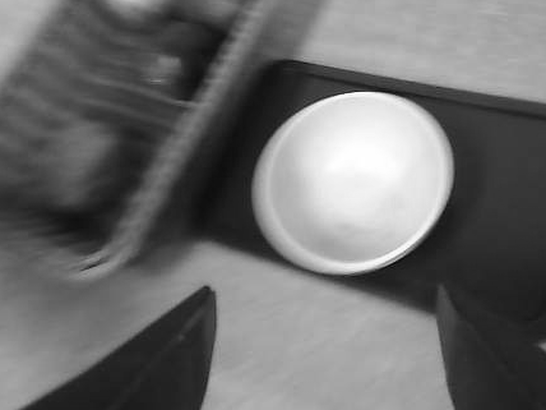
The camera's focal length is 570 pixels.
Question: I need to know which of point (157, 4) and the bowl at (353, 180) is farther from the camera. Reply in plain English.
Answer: As for point (157, 4) and the bowl at (353, 180), the farther away is point (157, 4).

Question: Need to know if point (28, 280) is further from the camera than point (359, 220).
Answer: Yes

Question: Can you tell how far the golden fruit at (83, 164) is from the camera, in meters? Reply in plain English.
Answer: Measured from the camera, the golden fruit at (83, 164) is 0.425 meters away.

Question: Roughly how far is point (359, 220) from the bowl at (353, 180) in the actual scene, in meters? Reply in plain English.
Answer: The bowl at (353, 180) lies at a distance from point (359, 220) of about 0.031 meters.

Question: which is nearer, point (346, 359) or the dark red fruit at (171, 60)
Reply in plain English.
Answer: Of point (346, 359) and the dark red fruit at (171, 60), nearest the camera position is point (346, 359).

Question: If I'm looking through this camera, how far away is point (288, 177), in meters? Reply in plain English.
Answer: Point (288, 177) is at a depth of 0.396 meters.

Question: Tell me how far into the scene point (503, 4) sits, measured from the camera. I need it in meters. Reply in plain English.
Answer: The estimated depth of point (503, 4) from the camera is 0.437 meters.

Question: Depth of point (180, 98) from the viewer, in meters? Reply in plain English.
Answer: From the lens, point (180, 98) is about 0.461 meters away.

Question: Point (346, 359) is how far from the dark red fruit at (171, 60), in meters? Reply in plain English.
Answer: Point (346, 359) lies at a distance from the dark red fruit at (171, 60) of about 0.249 meters.

